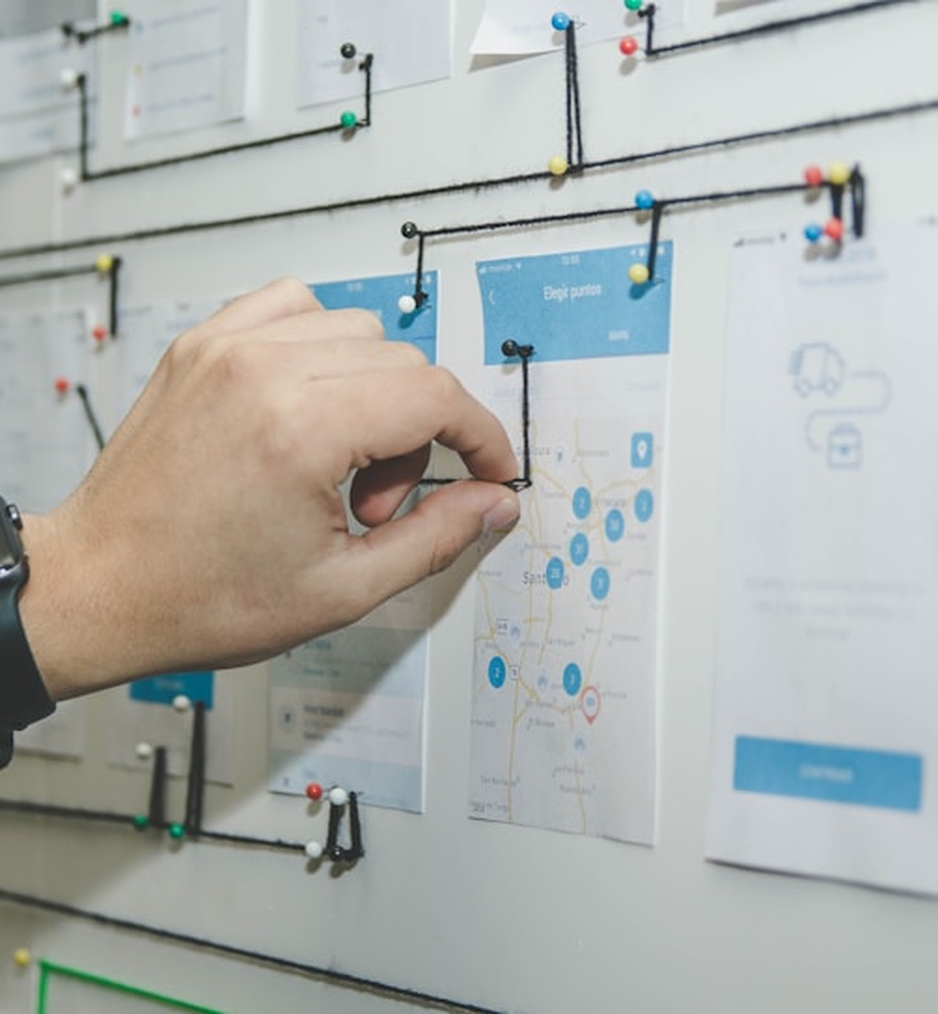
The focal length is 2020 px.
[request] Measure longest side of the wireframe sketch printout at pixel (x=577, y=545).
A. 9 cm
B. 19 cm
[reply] B
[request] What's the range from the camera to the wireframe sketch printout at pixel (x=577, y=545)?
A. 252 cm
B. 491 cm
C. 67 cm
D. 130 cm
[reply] C
